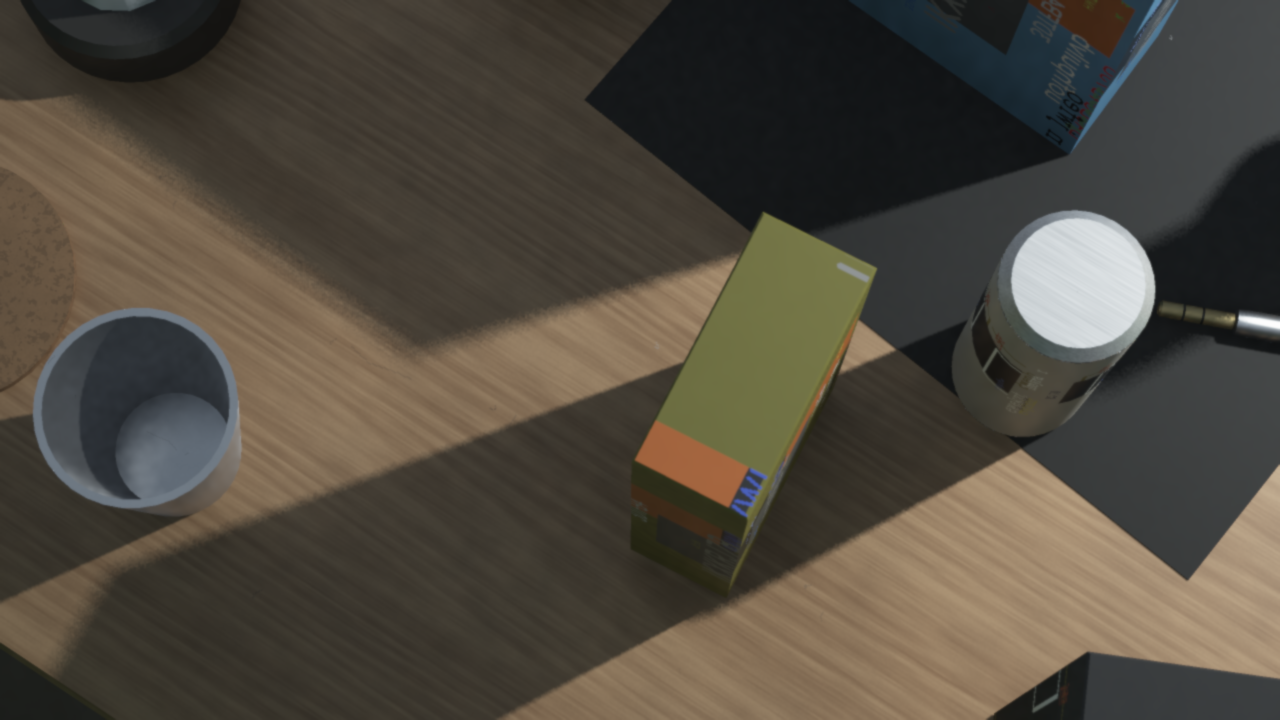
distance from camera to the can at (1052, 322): 0.856m
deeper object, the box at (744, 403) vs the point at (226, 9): The point at (226, 9)
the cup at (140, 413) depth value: 0.980m
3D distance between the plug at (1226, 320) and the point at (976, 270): 0.097m
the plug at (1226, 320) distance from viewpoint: 0.986m
